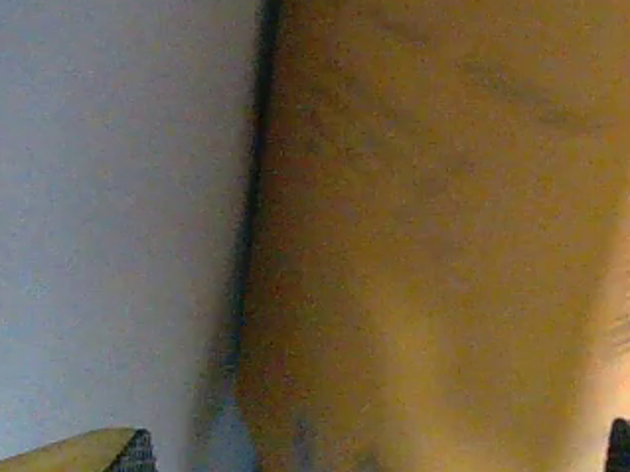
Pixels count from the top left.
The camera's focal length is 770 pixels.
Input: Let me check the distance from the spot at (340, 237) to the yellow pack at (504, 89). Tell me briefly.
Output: approx 49 mm
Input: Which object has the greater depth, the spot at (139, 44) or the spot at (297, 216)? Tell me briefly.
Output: The spot at (297, 216) is further.
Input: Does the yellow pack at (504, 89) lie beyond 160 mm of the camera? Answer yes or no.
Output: No.
